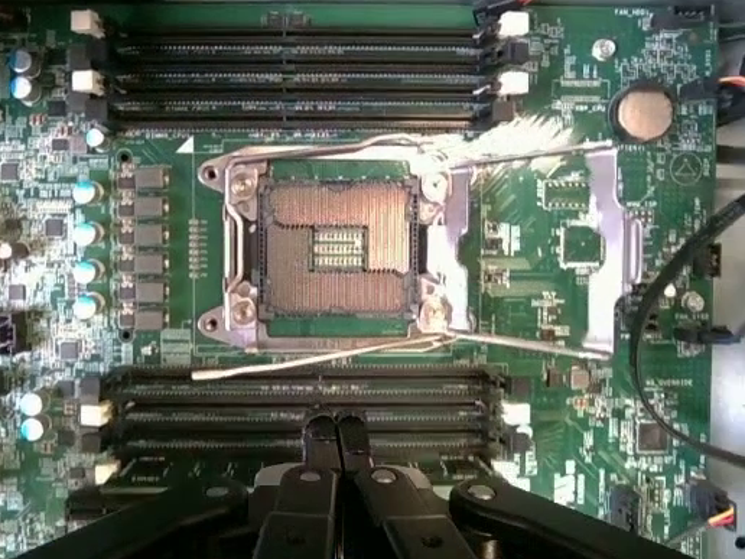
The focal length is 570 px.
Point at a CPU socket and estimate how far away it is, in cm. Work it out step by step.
Pixel: (331, 250)
Edge pixels: (224, 248), (456, 248)
Size in pixels = 456 - 224 = 232 px
Physical size: about 8.4 cm
Depth = focal length * physical size / size in pixels = 570 * 8.4 / 232 = 20.6 cm
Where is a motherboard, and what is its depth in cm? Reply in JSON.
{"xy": [20, 202], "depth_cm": 21.2}
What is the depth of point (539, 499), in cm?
9.7
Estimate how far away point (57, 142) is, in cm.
21.0
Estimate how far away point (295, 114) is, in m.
0.206
